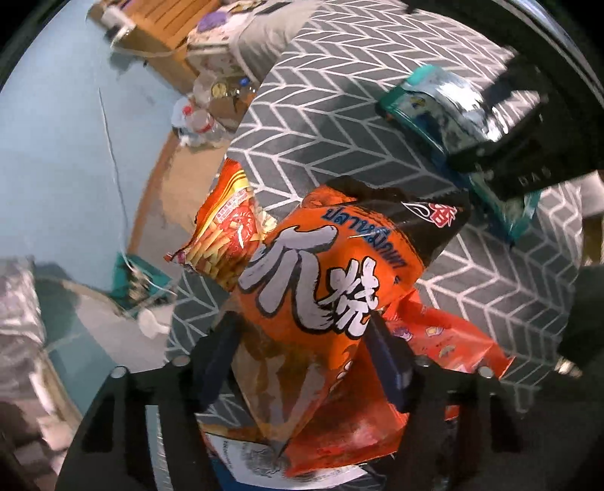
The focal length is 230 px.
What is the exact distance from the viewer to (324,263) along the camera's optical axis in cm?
9.9

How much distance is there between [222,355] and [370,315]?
0.215 feet

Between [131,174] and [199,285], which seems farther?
[131,174]

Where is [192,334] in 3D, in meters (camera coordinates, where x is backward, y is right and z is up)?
(-0.186, -0.099, -0.074)

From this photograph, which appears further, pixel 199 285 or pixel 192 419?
pixel 199 285

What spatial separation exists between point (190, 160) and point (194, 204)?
26.2 cm

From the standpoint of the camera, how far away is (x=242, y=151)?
7.30 inches

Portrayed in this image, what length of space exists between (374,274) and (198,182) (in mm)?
1123

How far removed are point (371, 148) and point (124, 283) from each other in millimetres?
1327

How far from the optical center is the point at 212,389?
0.073m

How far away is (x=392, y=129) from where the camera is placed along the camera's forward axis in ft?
0.523

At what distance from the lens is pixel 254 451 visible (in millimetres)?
112

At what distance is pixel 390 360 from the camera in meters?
0.076

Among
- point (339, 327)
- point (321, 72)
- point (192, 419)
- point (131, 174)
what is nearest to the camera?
point (192, 419)

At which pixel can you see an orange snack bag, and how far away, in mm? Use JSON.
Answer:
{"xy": [321, 286], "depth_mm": 97}

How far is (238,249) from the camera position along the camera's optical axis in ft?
0.430

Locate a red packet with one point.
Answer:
(452,339)

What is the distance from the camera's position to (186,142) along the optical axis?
1.032 metres

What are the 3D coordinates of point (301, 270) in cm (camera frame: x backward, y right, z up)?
(-10.4, 0.0, -0.7)
